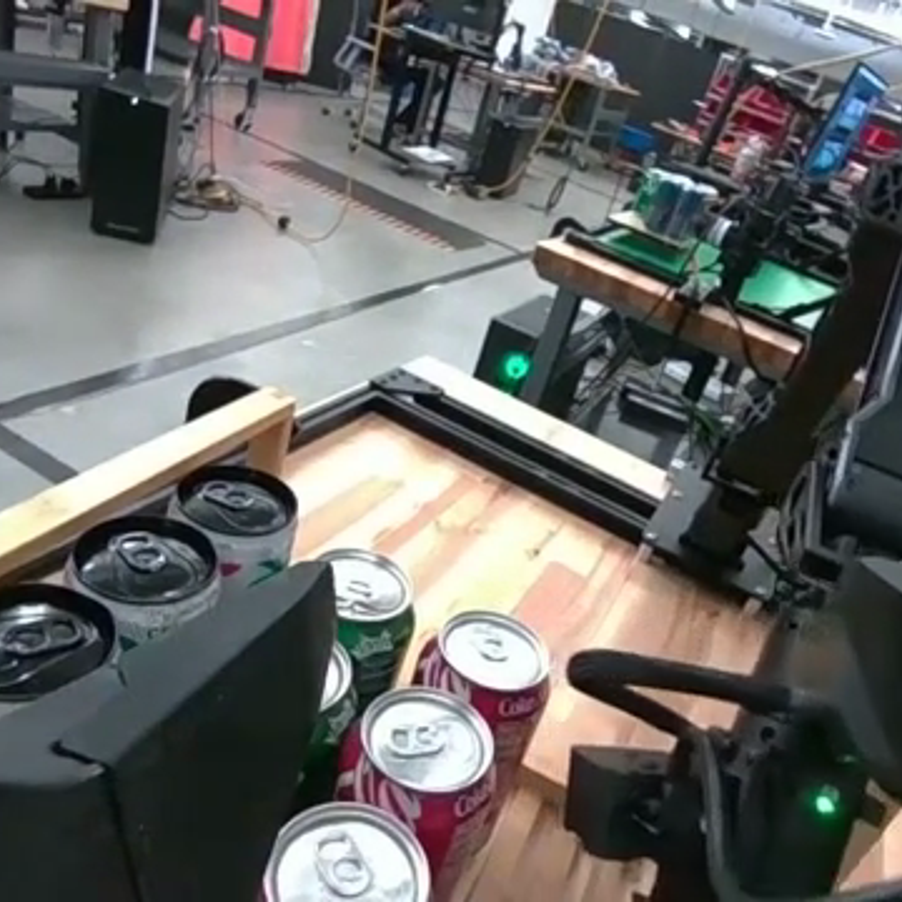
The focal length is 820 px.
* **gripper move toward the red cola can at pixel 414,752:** left by 2.1 inches; down by 6.6 inches; forward by 6.6 inches
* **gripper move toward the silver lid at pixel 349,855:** left by 2.8 inches; down by 6.6 inches; forward by 4.6 inches
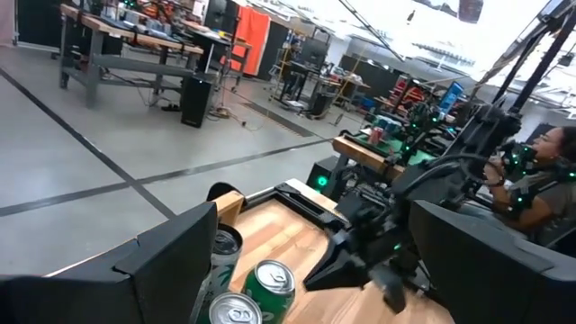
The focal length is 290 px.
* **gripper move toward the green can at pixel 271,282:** left by 1.3 inches; down by 7.7 inches; forward by 7.2 inches
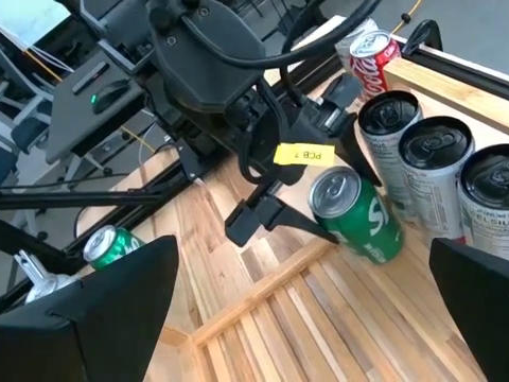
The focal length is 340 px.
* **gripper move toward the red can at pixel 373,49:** right by 4.3 inches; up by 2.8 inches; forward by 14.9 inches
